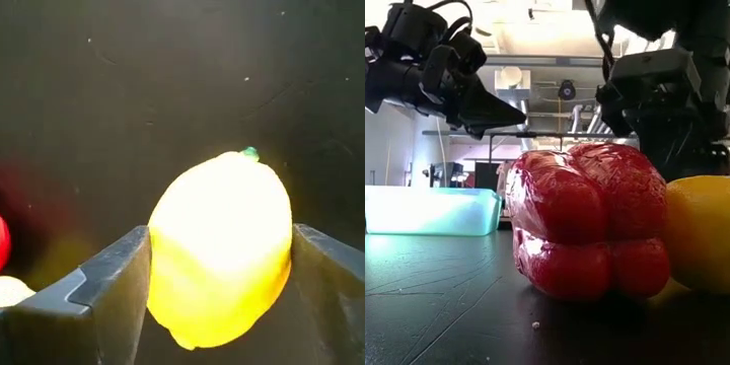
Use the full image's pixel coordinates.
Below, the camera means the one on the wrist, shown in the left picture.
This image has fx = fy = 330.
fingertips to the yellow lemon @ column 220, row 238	13 millimetres
